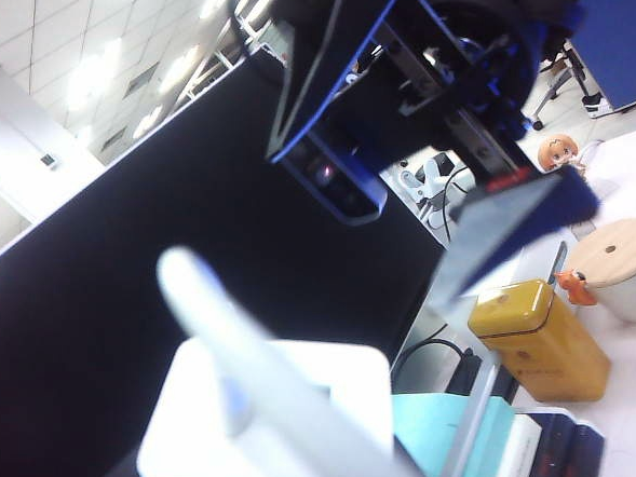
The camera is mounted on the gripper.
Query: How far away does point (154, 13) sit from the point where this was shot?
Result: Somewhere near 4165 millimetres.
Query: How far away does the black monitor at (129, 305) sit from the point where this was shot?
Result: Somewhere near 367 millimetres.
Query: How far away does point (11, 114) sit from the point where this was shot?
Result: Somewhere near 3313 millimetres.
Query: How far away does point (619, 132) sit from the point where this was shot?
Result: Somewhere near 2138 millimetres.
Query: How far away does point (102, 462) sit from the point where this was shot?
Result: Somewhere near 330 millimetres.
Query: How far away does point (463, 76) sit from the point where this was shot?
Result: Somewhere near 194 millimetres.
